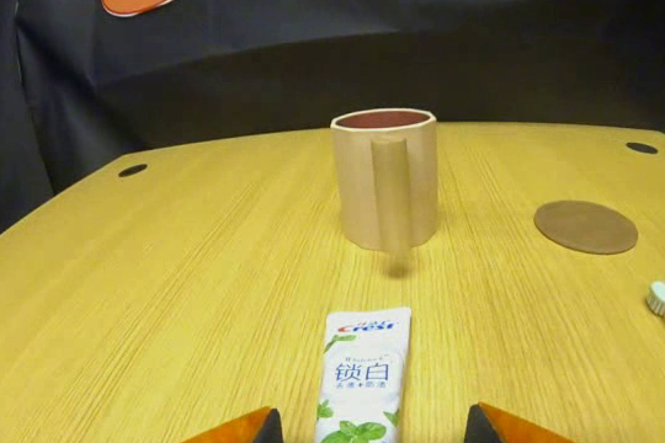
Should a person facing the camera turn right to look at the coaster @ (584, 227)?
no
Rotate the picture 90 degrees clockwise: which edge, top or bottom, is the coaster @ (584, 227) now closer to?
bottom
